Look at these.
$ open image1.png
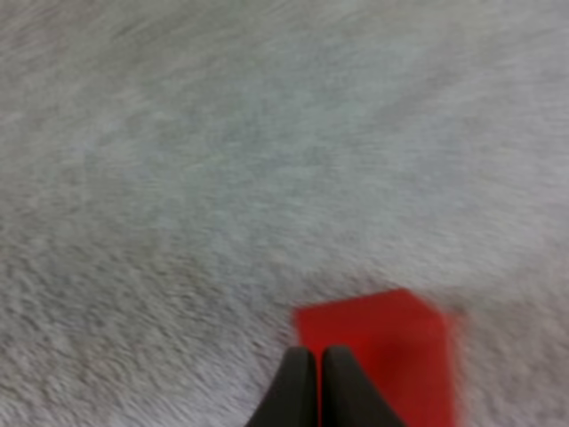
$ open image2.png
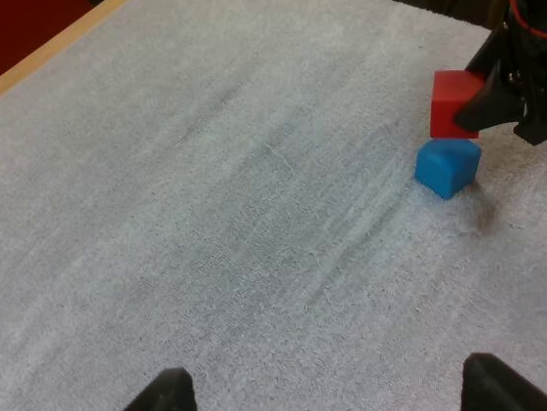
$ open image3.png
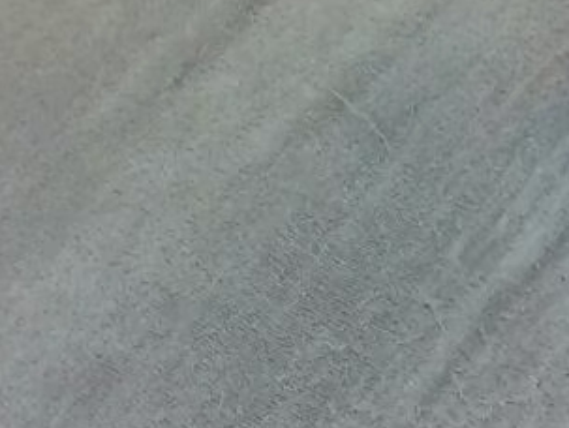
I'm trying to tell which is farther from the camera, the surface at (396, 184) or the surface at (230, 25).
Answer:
the surface at (230, 25)
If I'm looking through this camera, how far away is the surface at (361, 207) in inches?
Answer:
roughly 21.4 inches
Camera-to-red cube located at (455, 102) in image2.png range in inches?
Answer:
roughly 17.7 inches
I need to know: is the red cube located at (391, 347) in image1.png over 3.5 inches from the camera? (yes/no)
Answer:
yes
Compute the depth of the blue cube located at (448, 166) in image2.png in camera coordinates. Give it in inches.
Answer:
roughly 19.8 inches
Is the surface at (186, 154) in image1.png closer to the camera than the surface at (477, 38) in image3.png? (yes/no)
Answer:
yes
